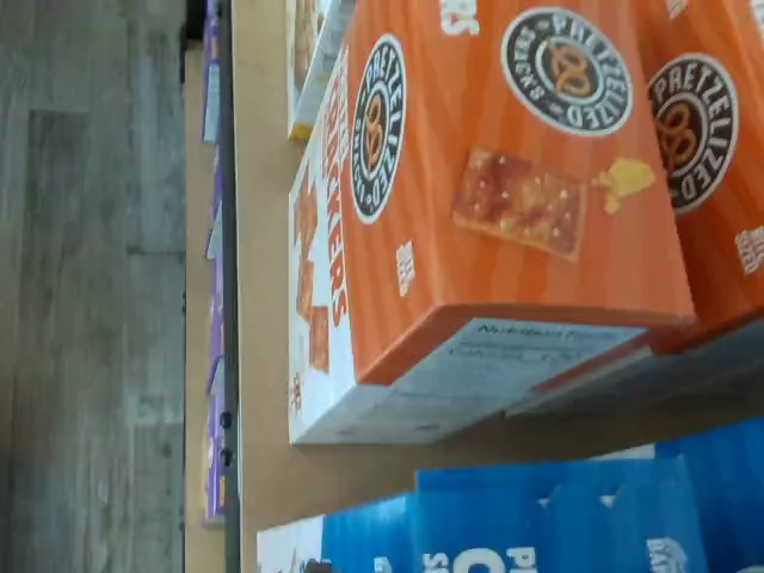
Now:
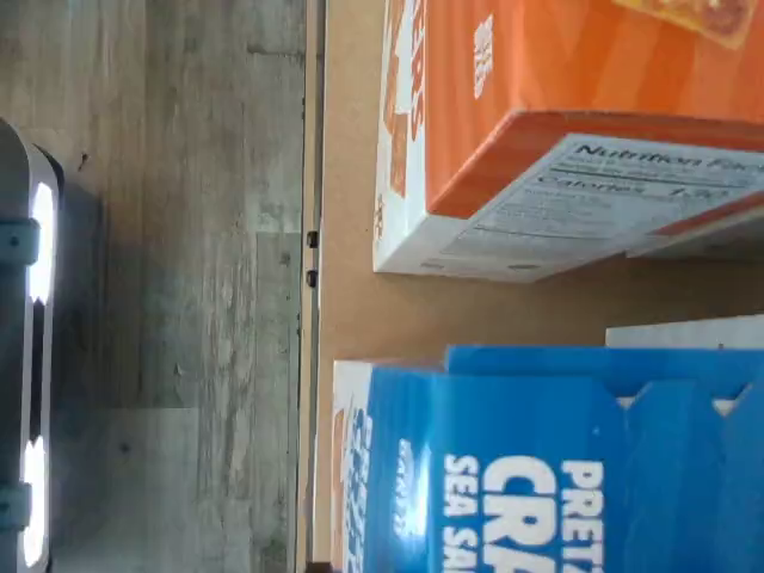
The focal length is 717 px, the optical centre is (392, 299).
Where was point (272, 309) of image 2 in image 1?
[152, 506]
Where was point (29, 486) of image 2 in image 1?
out of view
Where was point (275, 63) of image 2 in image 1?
[154, 262]
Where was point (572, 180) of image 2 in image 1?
[473, 351]
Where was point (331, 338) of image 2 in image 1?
[252, 511]
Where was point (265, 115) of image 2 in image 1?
[145, 309]
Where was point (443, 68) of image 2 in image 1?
[366, 274]
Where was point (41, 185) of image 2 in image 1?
out of view
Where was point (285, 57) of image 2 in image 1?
[165, 257]
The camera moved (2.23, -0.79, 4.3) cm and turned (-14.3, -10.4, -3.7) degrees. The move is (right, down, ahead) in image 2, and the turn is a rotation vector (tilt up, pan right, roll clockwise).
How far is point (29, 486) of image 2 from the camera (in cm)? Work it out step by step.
Same point in image 1: out of view, so can't triangulate
Depth ≈ 64.1 cm
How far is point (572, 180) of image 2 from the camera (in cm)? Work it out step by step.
Same point in image 1: (473, 351)
Lens distortion: small
Corrected for the turn = (473, 351) rotated by (14.3, 10.4, 3.7) degrees = (614, 179)
Shift in x = 614 − 572 = 42 px
Pixels from centre = 614 − 392 = 222 px
Depth = (focal length × move right − pixels from centre × move ahead) ÷ shift = (717 × 2.23 − 222 × 4.3) ÷ 42 = (1598.91 − 954.6) ÷ 42 = 644.31 ÷ 42 = 15.3 cm
